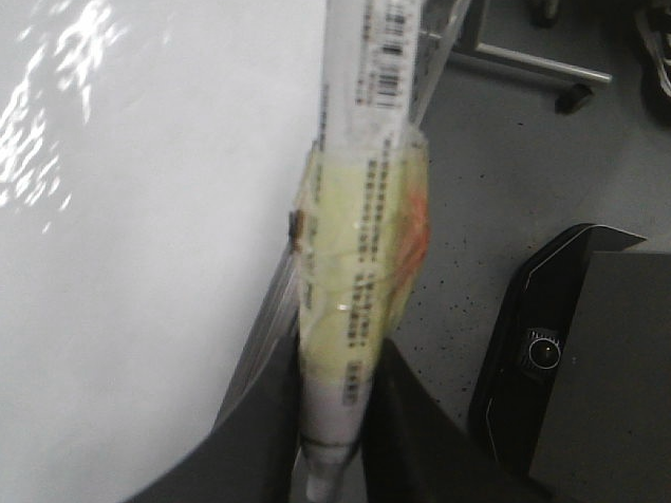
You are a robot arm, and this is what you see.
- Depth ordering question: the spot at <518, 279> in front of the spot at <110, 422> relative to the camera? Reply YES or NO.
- NO
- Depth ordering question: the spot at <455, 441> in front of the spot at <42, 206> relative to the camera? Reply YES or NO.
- YES
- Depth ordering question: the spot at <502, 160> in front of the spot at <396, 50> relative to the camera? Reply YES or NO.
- NO
